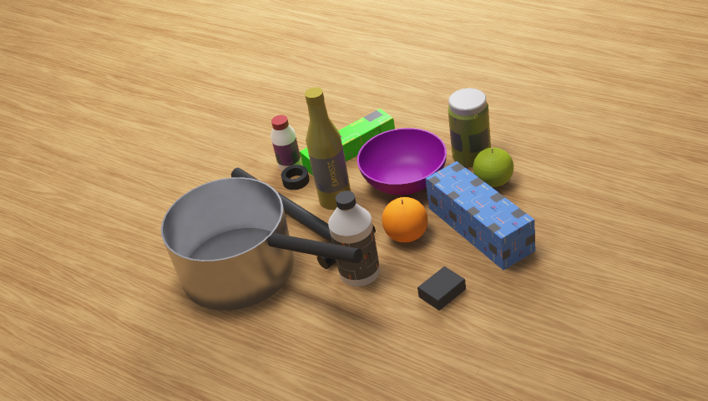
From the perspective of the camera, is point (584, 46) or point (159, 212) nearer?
point (159, 212)

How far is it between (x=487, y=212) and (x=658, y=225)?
0.282m

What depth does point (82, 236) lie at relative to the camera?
5.638ft

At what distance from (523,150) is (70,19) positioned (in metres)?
1.254

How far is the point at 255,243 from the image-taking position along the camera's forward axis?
163.2 centimetres

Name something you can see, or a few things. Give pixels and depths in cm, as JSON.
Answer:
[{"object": "bowl", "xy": [402, 159], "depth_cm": 174.1}]

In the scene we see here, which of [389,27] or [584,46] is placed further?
[389,27]

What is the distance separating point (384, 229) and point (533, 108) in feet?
1.458

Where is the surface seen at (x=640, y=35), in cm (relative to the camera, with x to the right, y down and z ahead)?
(59.0, -33.9, 195.2)

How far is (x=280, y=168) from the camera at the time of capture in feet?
5.840

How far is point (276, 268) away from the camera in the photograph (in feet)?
4.985

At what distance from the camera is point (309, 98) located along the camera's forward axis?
1541 millimetres

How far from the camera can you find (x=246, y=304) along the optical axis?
152.1cm

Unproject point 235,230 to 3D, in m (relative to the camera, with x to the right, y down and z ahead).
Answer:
(-0.209, 0.052, 1.666)

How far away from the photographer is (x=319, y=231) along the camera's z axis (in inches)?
63.39

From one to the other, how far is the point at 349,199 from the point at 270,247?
152 mm

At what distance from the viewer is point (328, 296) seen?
4.981 ft

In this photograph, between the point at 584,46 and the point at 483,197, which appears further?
the point at 584,46
